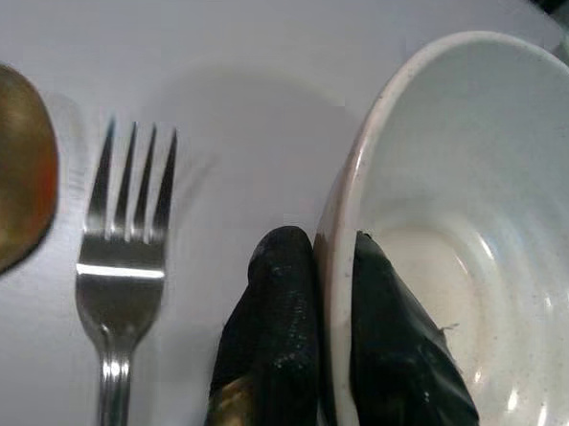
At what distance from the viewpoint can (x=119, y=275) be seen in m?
0.126

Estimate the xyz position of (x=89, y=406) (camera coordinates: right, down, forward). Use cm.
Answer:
(-5.7, 5.6, 11.2)

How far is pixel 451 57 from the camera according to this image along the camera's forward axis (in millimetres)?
93

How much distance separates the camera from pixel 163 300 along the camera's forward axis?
132 millimetres

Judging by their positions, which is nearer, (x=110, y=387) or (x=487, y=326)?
(x=110, y=387)

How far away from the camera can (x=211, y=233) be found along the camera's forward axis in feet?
0.501

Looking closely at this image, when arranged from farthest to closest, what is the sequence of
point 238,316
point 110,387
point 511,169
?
point 511,169
point 110,387
point 238,316

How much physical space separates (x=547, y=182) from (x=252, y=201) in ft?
0.389

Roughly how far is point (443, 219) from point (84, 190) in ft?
0.434

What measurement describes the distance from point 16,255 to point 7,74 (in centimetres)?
6.7

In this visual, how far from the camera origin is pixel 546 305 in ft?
0.509

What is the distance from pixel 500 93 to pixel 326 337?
10.3 cm

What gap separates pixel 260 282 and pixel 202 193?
0.326 ft

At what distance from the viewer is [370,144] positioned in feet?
0.236

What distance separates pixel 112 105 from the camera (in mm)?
157

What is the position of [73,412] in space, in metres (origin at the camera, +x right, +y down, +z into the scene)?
(-0.060, 0.057, 0.109)

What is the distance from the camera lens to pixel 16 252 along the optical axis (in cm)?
11.8

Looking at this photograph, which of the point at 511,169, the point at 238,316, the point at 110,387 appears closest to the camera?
the point at 238,316

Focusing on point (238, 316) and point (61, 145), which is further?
point (61, 145)

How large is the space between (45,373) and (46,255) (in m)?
0.035

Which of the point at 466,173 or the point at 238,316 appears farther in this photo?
the point at 466,173

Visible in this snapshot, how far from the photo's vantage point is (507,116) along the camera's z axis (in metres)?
0.133

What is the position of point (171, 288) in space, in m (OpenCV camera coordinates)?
(-0.039, 0.026, 0.135)
